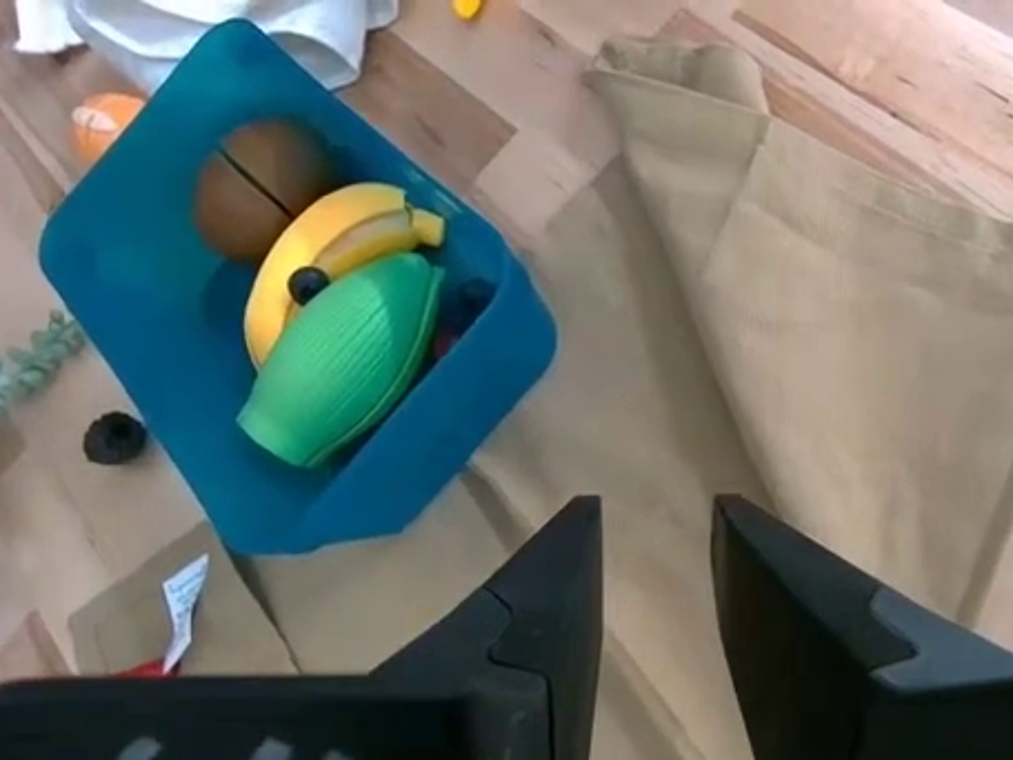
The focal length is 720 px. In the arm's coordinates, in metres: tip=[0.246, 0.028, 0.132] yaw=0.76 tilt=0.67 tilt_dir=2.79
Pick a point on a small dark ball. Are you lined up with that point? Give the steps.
Small dark ball: pixel (307, 281)
Where the gripper would land, going straight down: (769, 552)
Gap right in the picture ≈ -0.160 m
Gap up in the picture ≈ 0.099 m
Picture right, in the arm's axes = (cos(yaw), sin(yaw)) = (cos(0.76), sin(0.76)) = (0.725, 0.689)
Picture up, in the arm's axes = (-sin(yaw), cos(yaw)) = (-0.689, 0.725)
Move = gap right × picture right + gap up × picture up = -0.160 × (0.725, 0.689) + 0.099 × (-0.689, 0.725) = (-0.184, -0.038) m
Goal = tip + move = (0.246, 0.028) + (-0.184, -0.038) = (0.062, -0.010) m
Length of the move = √((-0.184)² + (-0.038)²) = 0.188 m
Lined up (within 0.02 m)? 0.188 ≥ 0.02, so no
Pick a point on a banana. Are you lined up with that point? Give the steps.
Banana: pixel (356, 225)
Where the gripper would land, going straight down: (769, 552)
Gap right in the picture ≈ -0.148 m
Gap up in the picture ≈ 0.126 m
Picture right, in the arm's axes = (cos(yaw), sin(yaw)) = (cos(0.76), sin(0.76)) = (0.725, 0.689)
Picture up, in the arm's axes = (-sin(yaw), cos(yaw)) = (-0.689, 0.725)
Move = gap right × picture right + gap up × picture up = -0.148 × (0.725, 0.689) + 0.126 × (-0.689, 0.725) = (-0.194, -0.011) m
Goal = tip + move = (0.246, 0.028) + (-0.194, -0.011) = (0.052, 0.017) m
Length of the move = √((-0.194)² + (-0.011)²) = 0.194 m
Lined up (within 0.02 m)? 0.194 ≥ 0.02, so no
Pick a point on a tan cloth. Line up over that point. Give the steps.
Tan cloth: pixel (831, 332)
Where the gripper would land, going straight down: (769, 552)
Gap right in the picture ≈ 0.025 m
Gap up in the picture ≈ 0.073 m
Picture right, in the arm's axes = (cos(yaw), sin(yaw)) = (cos(0.76), sin(0.76)) = (0.725, 0.689)
Picture up, in the arm's axes = (-sin(yaw), cos(yaw)) = (-0.689, 0.725)
Move = gap right × picture right + gap up × picture up = 0.025 × (0.725, 0.689) + 0.073 × (-0.689, 0.725) = (-0.032, 0.070) m
Goal = tip + move = (0.246, 0.028) + (-0.032, 0.070) = (0.214, 0.098) m
Length of the move = √((-0.032)² + 0.070²) = 0.077 m
Lined up before the move (within 0.02 m)? 0.077 ≥ 0.02, so no
